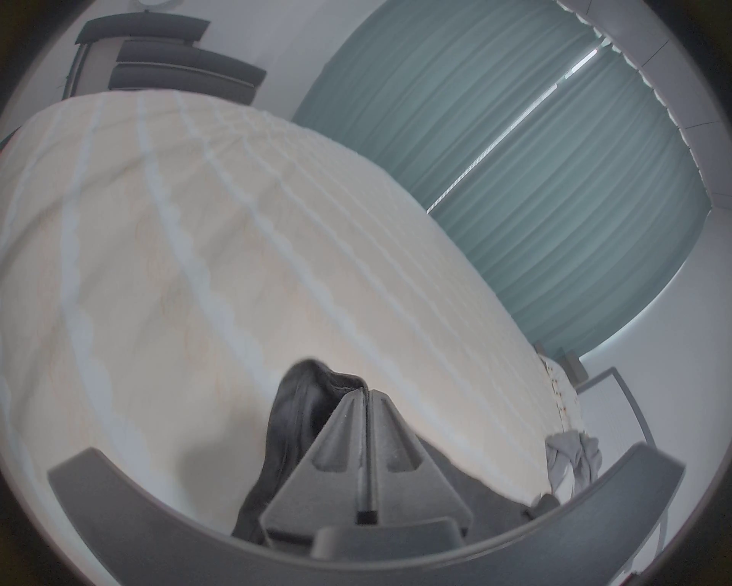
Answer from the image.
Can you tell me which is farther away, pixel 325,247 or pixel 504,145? Of pixel 325,247 and pixel 504,145, the more remote from the camera is pixel 504,145.
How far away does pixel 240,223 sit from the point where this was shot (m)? From the viewpoint of this photo, pixel 240,223 is 0.143 m away.
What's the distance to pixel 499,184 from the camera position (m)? Pixel 499,184 lies at roughly 1.035 m from the camera.
